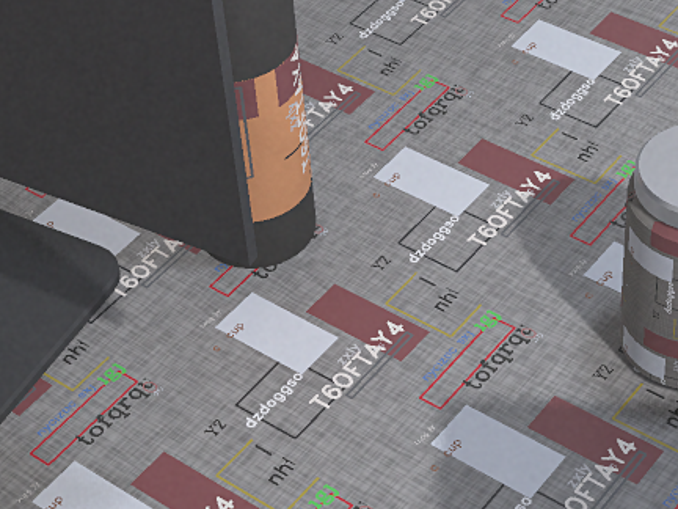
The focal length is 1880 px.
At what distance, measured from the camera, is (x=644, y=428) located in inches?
41.74

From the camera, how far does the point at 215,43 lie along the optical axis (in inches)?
33.78

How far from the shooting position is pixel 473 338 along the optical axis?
111.6cm

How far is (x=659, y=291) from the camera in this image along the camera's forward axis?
1.025m

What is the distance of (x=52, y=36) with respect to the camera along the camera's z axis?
916mm

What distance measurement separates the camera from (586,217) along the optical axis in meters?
1.182

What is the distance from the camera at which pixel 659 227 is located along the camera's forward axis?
0.998 meters

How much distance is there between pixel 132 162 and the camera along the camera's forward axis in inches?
37.44

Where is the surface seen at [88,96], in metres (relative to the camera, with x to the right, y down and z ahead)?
(-0.124, -0.078, 0.933)

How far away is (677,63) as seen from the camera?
128.2 centimetres

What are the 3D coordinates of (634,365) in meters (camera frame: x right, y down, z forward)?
(0.170, 0.064, 1.083)

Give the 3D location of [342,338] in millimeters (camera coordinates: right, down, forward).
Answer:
(2, 50, 1123)
